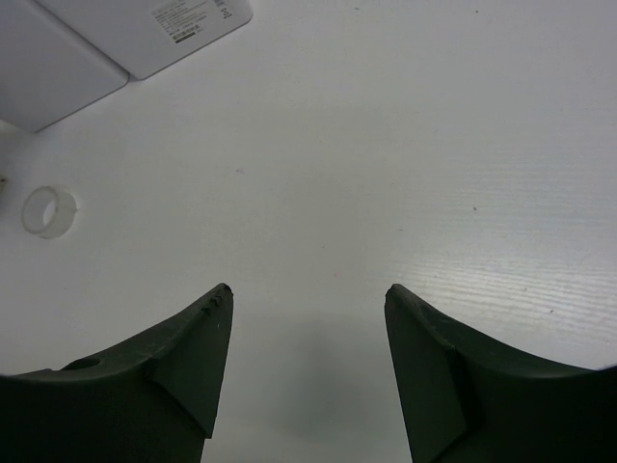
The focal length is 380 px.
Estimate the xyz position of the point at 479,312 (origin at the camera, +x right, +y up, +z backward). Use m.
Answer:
(0.115, -0.054, -0.262)

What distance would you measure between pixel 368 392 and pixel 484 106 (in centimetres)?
23.2

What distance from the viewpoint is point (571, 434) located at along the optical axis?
0.048 meters

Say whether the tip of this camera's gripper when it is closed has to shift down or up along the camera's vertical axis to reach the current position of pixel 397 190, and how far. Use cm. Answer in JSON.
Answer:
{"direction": "up", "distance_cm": 5.8}

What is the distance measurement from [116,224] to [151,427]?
1.111ft

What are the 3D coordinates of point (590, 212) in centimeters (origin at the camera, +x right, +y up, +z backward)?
(18.9, 1.5, -25.5)

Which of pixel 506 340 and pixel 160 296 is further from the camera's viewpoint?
pixel 160 296

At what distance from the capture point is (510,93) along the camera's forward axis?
288mm

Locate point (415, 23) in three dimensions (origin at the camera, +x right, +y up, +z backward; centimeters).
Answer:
(8.8, 18.1, -32.3)

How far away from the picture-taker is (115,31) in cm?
33.8

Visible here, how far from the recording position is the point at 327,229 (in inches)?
12.05

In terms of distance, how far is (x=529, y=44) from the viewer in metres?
0.291

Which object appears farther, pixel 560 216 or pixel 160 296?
pixel 160 296

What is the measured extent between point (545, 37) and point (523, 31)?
1.7cm

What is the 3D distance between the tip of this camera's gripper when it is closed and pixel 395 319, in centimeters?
3.6

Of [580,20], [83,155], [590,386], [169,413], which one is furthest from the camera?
[83,155]

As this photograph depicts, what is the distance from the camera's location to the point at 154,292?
0.339 metres

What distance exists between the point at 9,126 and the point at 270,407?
1.460ft

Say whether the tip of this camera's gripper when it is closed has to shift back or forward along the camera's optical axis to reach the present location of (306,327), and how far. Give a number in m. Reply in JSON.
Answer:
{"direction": "forward", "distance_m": 0.145}

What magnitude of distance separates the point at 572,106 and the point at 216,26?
0.318 meters

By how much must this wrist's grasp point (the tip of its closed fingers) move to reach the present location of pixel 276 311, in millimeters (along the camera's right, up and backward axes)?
(-28, -38, -154)

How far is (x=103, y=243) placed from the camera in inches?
14.44

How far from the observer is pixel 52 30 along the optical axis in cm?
32.3

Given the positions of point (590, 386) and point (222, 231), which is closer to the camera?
point (590, 386)

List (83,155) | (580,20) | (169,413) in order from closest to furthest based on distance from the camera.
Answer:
(169,413)
(580,20)
(83,155)

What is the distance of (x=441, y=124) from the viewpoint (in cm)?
29.8

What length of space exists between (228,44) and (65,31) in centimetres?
14.2
